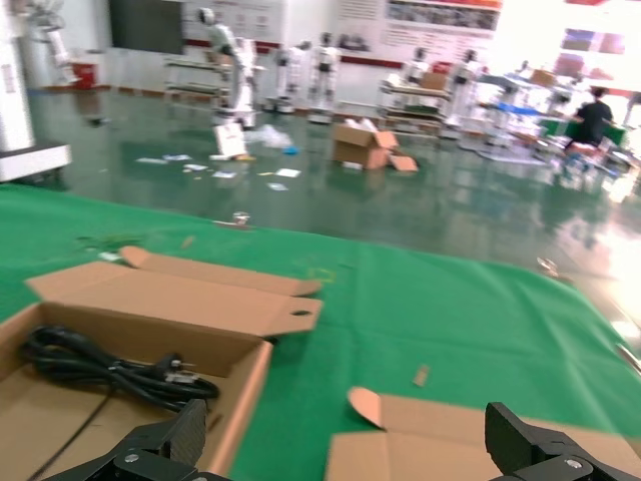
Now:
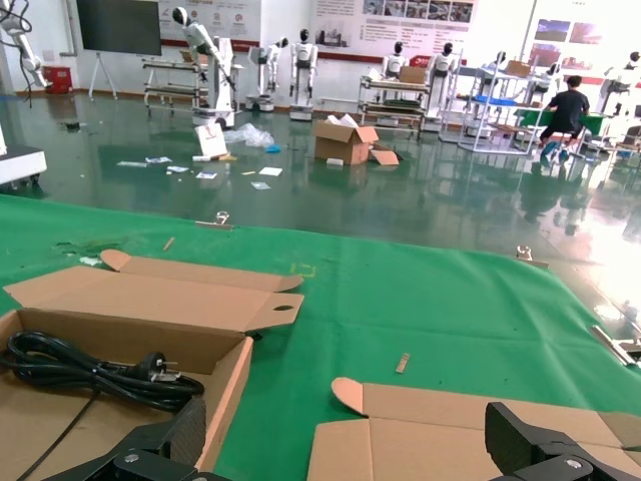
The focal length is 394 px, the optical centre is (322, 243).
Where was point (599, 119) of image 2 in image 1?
[622, 131]
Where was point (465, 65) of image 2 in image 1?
[487, 73]
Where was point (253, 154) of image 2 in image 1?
[271, 155]
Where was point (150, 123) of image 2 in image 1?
[171, 121]
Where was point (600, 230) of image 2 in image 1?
[621, 245]
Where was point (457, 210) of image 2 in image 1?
[474, 219]
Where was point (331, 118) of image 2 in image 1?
[349, 122]
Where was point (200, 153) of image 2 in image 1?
[219, 152]
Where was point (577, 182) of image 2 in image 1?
[598, 195]
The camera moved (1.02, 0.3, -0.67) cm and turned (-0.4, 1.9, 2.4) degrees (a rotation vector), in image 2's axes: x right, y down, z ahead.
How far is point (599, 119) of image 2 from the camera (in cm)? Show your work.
Match in image 1: (622, 131)
Lens distortion: small
With the camera's turn undone = (622, 131) rotated by (0.4, -1.9, -2.4) degrees = (598, 119)
Parallax in x = 598 - 599 = -1 px, too small to triangulate
Depth: about 452.3 cm
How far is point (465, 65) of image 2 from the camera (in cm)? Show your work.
Match in image 1: (487, 73)
Lens distortion: small
With the camera's turn undone = (487, 73) rotated by (0.4, -1.9, -2.4) degrees = (465, 66)
Parallax in y = 66 - 65 = 1 px, too small to triangulate
Depth: about 506.6 cm
